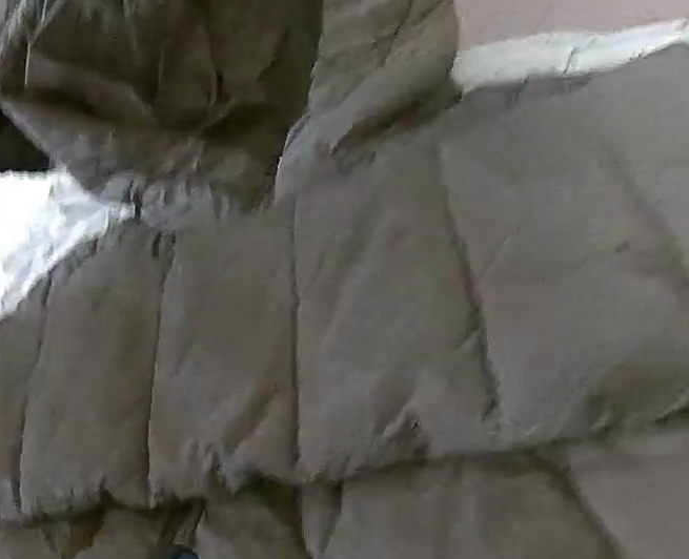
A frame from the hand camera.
From the look of it, the spot at pixel (x=157, y=33) is 35.5 centimeters from the camera.
From the lens, the spot at pixel (x=47, y=464) is about 22.6 centimeters away.
The camera sees the spot at pixel (x=420, y=200) at a depth of 26.6 centimeters.
Of the pair the spot at pixel (x=345, y=170) and the spot at pixel (x=563, y=361), the one farther out is the spot at pixel (x=345, y=170).
Between the spot at pixel (x=389, y=241) and the spot at pixel (x=254, y=417), the one that comes first in depth is the spot at pixel (x=254, y=417).
The spot at pixel (x=563, y=361) and the spot at pixel (x=157, y=33) sit about 30.1 centimeters from each other.
The actual distance between the spot at pixel (x=254, y=417) and the spot at pixel (x=420, y=200) is close to 11.4 centimeters.
